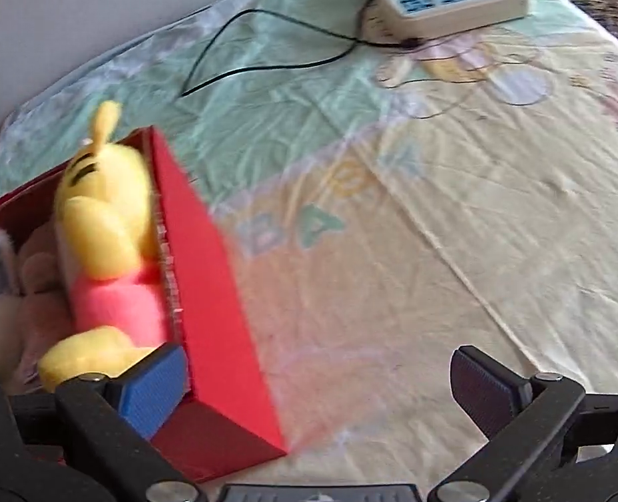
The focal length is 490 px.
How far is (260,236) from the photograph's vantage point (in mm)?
392

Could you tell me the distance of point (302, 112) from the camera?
0.461m

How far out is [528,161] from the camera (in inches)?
14.34

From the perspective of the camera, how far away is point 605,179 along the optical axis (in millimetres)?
335

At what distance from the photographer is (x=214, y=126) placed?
0.484 m

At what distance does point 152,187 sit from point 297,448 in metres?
0.178

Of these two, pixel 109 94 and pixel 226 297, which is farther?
pixel 109 94

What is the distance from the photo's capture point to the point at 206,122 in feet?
1.603

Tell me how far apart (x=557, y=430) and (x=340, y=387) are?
0.245 m

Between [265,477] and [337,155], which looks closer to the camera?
[265,477]

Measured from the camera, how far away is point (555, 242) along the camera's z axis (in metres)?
0.321

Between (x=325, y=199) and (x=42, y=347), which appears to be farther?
(x=325, y=199)

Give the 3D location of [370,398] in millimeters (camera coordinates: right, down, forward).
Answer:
(38, 92, 300)

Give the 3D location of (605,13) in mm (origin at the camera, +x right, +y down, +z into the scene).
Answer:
(466, -370, 616)

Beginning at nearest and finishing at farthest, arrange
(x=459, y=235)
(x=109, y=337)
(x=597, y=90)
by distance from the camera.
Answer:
(x=109, y=337) → (x=459, y=235) → (x=597, y=90)

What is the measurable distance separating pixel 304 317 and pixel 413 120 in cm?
20.1

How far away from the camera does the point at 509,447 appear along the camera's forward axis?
6.7cm

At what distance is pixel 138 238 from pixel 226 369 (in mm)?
80

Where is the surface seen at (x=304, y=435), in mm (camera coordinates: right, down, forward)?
(-4, 115, 297)

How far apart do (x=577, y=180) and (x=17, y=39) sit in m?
0.701

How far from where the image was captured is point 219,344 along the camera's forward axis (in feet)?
0.845

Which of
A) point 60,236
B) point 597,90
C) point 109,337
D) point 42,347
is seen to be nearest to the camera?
point 109,337

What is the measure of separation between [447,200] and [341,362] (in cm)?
14.6
